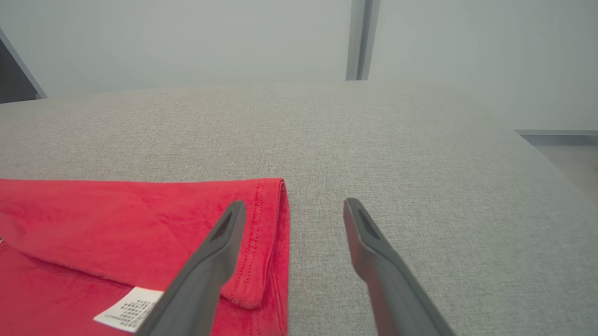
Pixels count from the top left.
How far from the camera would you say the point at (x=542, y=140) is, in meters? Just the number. 0.899
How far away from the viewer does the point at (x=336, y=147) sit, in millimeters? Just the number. 271
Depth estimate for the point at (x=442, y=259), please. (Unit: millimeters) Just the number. 178
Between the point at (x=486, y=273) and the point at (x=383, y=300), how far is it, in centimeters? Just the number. 15.6
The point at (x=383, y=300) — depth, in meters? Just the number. 0.066
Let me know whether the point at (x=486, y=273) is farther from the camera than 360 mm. No
